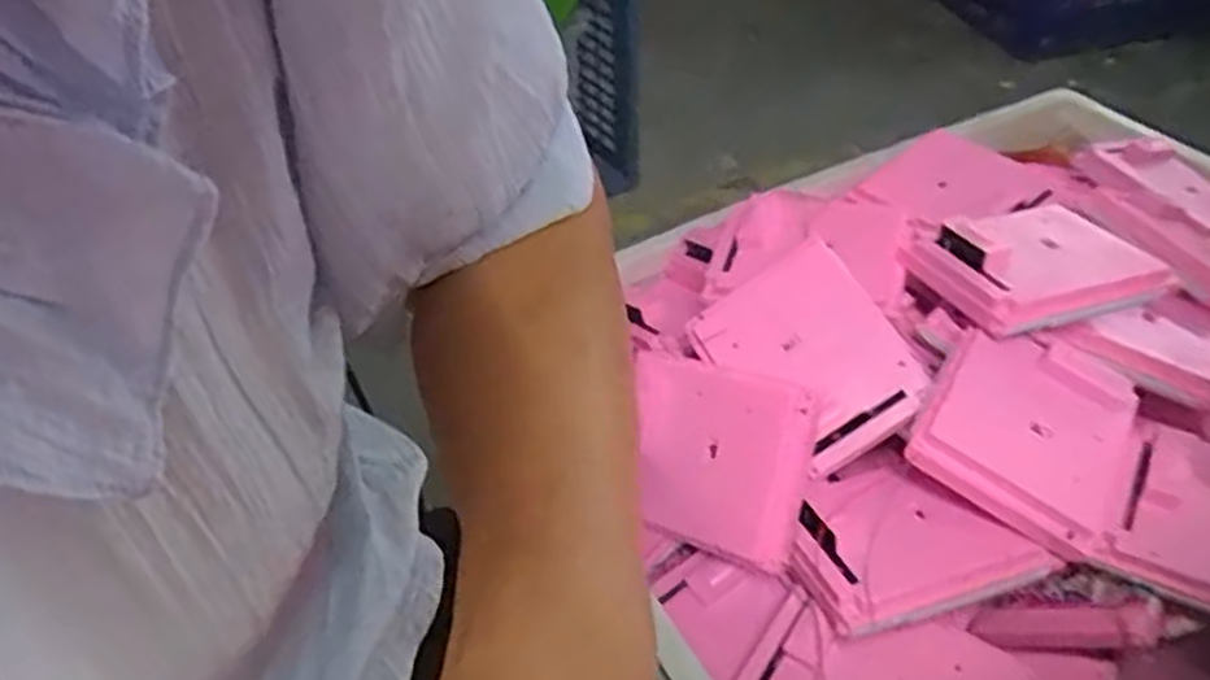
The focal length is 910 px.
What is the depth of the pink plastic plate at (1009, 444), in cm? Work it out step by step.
Edges: (937, 377), (1132, 488)
Physical span ≈ 15.6 cm
Span in pixels = sqrt((1132 - 937)^2 + (488 - 377)^2) = 224 px
Distance = focal length * physical span / span in pixels = 910 * 15.6 / 224 = 63.4 cm
